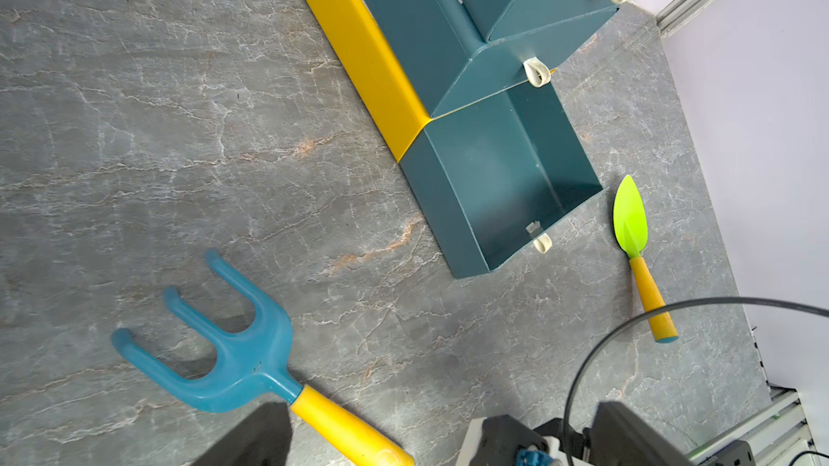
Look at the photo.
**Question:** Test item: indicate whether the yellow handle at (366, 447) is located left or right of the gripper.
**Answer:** left

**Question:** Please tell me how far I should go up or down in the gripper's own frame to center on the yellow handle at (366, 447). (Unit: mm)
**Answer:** down: 141

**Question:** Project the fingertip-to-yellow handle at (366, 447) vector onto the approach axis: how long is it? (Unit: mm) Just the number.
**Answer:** 79

